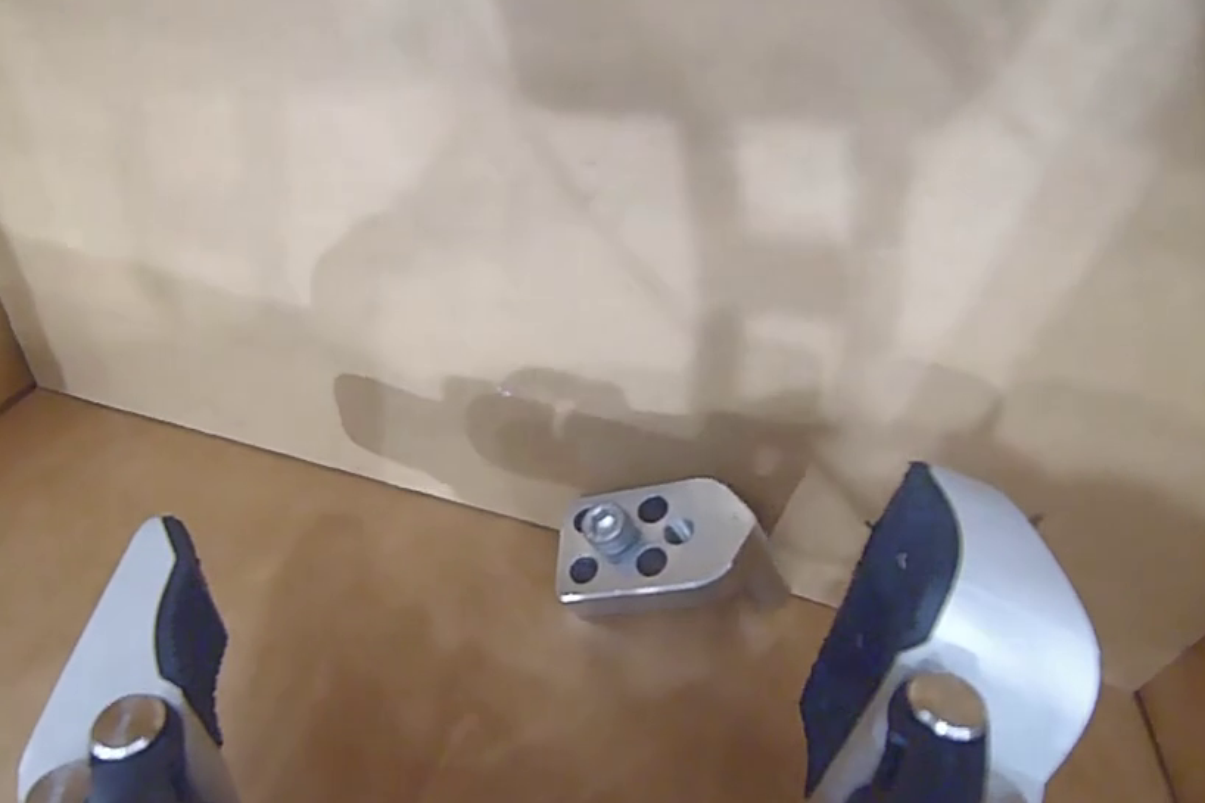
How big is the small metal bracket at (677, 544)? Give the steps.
True size: about 4.3 cm
Endpoints: (559, 551), (767, 540)
Apparent size = sqrt((767 - 559)^2 + (551 - 540)^2) = 208 px
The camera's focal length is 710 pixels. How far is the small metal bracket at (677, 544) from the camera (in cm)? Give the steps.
Distance = focal length * true size / apparent size = 710 * 4.3 / 208 = 14.7 cm
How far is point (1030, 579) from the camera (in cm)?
7.8
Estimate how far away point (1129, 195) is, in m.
0.094
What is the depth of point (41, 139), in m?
0.136
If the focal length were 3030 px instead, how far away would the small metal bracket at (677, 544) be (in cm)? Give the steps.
Distance = focal length * true size / apparent size = 3030 * 4.3 / 208 = 62.6 cm
